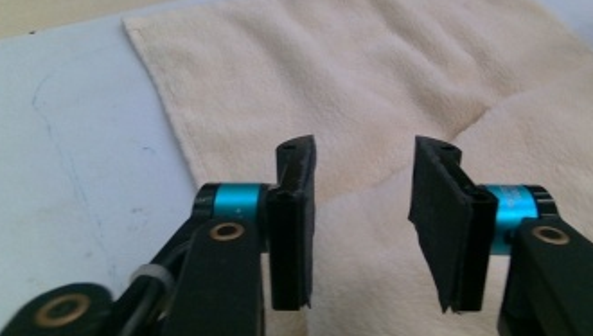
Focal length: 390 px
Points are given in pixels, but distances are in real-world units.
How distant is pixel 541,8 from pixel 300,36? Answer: Around 237 mm.
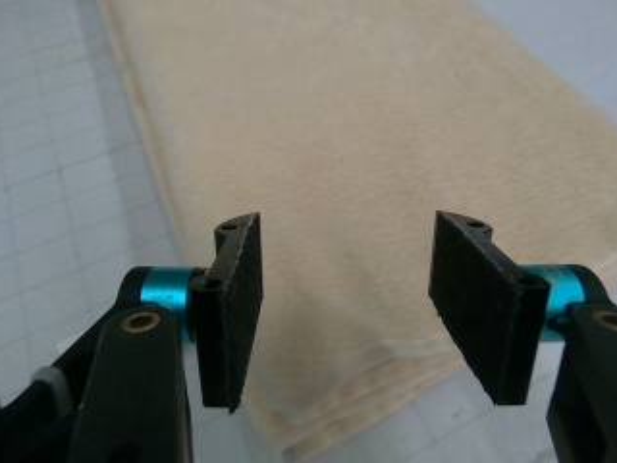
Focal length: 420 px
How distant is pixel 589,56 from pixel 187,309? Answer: Around 275 mm.
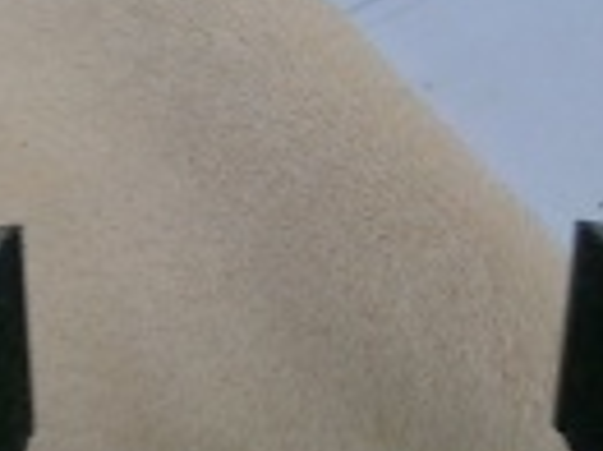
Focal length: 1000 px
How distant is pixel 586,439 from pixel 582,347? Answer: Around 9 mm.
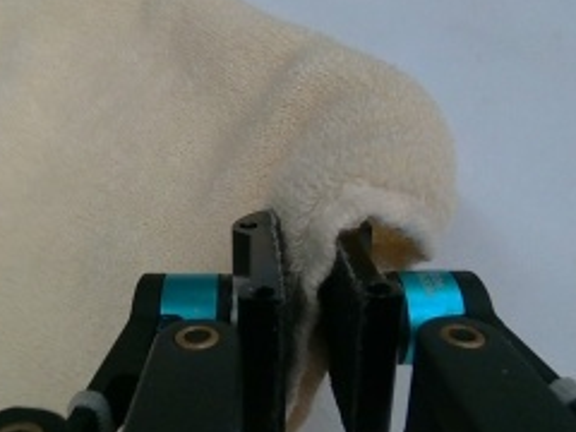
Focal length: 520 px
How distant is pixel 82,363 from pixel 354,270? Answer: Around 97 mm.
